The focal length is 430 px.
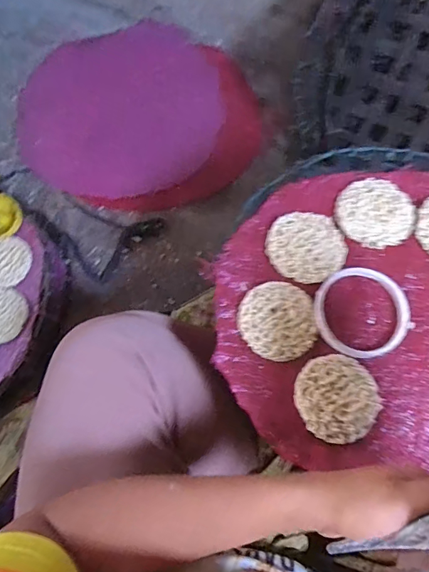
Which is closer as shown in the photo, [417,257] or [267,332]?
[267,332]

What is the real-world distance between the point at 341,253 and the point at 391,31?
0.318 m

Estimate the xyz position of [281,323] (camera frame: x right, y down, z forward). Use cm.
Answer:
(6.4, 3.6, 41.2)

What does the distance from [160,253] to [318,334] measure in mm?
340

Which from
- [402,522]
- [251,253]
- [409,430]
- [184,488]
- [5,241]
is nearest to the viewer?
[402,522]

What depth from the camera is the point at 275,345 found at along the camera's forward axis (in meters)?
0.404

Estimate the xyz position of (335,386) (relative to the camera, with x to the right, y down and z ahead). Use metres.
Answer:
(0.110, 0.092, 0.390)

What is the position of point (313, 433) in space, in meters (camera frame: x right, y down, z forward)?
(0.087, 0.131, 0.376)

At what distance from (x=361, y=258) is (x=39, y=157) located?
21.82 inches

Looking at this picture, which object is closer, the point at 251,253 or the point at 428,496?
the point at 428,496

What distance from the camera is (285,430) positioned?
382 millimetres

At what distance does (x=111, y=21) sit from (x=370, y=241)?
68.0cm

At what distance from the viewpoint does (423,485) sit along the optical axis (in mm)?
268

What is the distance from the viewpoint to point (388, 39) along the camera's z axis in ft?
1.849

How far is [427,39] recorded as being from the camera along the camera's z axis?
1.813ft

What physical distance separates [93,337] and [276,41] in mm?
565

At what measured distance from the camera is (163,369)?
42.0cm

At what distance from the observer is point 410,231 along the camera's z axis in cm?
45.4

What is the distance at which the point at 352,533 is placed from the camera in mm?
269

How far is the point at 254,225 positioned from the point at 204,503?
10.54 inches

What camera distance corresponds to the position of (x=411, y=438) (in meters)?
0.382

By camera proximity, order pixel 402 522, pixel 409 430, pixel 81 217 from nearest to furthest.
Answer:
pixel 402 522 → pixel 409 430 → pixel 81 217
